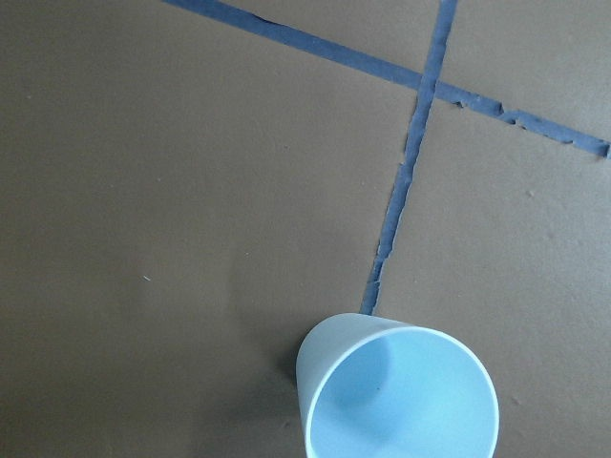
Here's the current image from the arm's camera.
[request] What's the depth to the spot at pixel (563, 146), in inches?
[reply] around 10.7 in
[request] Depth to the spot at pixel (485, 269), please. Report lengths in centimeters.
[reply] around 26.3 cm
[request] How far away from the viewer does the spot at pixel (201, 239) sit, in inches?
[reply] around 9.2 in
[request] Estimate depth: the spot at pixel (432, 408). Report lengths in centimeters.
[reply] around 20.8 cm
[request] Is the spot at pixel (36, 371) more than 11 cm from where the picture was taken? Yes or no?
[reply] yes
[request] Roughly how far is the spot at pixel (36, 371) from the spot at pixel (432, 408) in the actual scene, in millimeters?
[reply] around 194 mm
